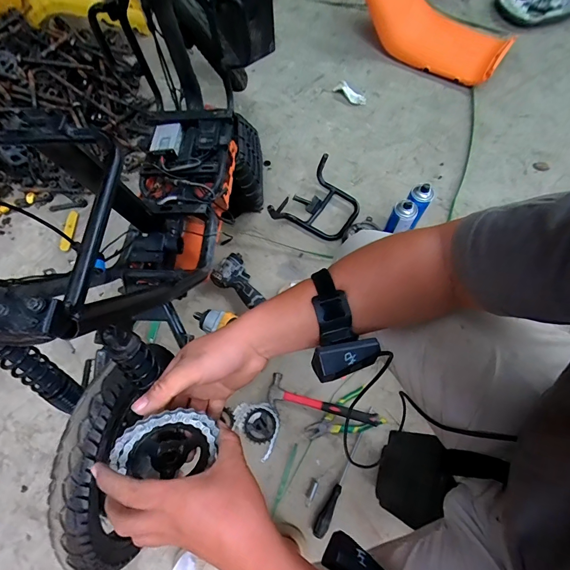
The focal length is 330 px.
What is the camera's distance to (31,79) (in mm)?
996

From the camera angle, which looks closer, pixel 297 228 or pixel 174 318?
pixel 174 318

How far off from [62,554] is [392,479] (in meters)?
0.573

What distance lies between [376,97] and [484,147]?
14.30 inches

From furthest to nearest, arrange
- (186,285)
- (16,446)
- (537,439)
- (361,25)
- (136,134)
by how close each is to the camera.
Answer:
(136,134) > (361,25) > (16,446) > (186,285) > (537,439)

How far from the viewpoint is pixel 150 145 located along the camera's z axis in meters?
0.788

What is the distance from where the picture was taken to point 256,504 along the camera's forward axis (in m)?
0.297

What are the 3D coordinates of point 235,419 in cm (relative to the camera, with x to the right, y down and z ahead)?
(-12.3, 33.4, 82.4)

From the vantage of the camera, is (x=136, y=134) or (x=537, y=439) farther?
(x=136, y=134)

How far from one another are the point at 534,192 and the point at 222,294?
990 millimetres

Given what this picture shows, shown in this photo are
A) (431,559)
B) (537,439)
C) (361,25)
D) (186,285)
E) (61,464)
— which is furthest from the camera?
(361,25)

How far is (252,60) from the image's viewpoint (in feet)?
3.492

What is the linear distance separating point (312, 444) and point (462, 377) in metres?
0.511

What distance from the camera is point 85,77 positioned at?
3.421ft

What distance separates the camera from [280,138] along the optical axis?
1.030 meters

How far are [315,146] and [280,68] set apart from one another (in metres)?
0.297

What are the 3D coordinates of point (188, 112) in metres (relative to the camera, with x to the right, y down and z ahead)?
(-0.237, -0.426, 0.816)

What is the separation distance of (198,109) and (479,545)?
950mm

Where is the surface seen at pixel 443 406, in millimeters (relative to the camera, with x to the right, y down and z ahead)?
(204, 157, 427)

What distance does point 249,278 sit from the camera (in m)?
0.943

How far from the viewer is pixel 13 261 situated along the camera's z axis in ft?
3.284

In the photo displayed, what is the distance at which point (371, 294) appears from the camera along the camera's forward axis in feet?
1.150

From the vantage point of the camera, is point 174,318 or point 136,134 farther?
point 136,134
